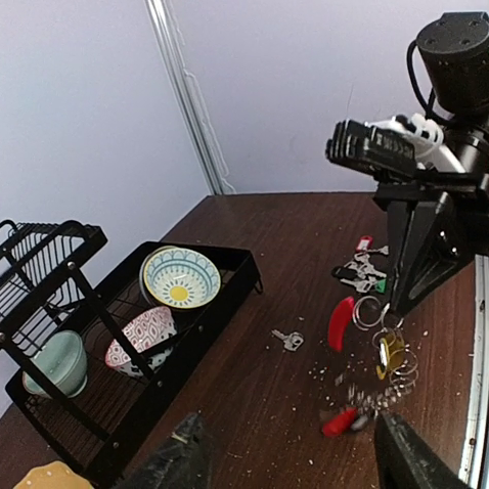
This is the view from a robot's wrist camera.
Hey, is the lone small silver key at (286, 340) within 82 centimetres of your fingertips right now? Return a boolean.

True

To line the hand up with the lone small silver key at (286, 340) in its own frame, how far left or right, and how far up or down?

Left 1.0 centimetres and down 22.0 centimetres

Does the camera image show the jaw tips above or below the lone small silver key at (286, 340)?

Below

